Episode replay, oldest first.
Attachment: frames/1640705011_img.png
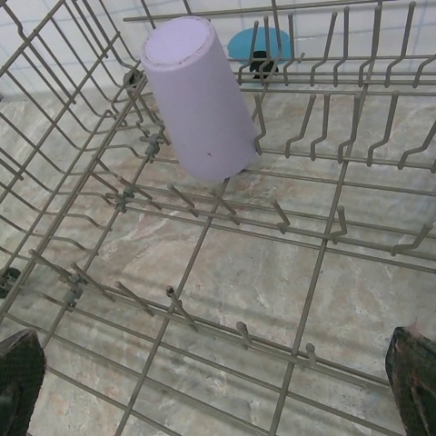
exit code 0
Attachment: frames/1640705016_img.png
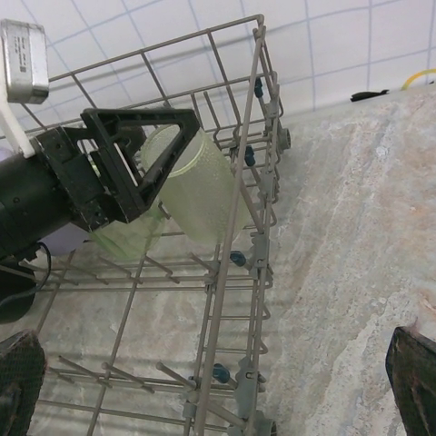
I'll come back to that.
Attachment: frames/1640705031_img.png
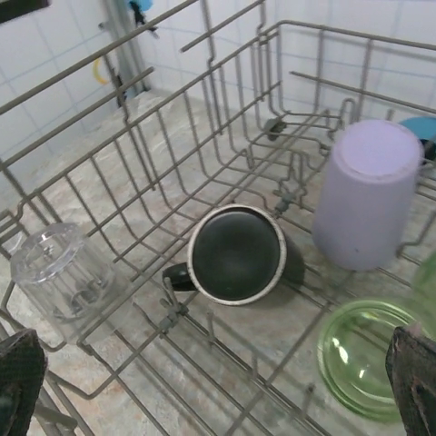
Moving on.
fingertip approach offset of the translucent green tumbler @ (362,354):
7 cm
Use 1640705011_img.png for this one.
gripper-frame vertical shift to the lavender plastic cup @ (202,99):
4 cm up
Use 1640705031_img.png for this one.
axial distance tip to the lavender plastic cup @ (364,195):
17 cm
